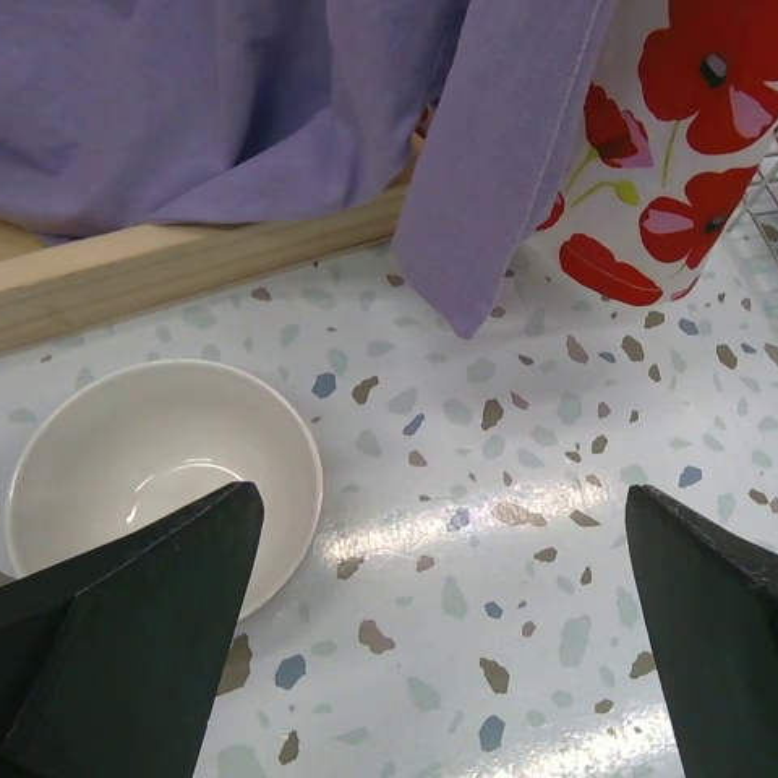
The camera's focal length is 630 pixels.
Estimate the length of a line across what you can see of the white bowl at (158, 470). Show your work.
Actual size ~ 11.4 cm
Opposite edges: (22, 451), (320, 509)
Size in pixels = sqrt((320 - 22)**2 + (509 - 451)**2) = 304 px
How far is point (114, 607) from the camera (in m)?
0.086
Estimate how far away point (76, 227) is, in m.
0.312
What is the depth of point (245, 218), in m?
0.300
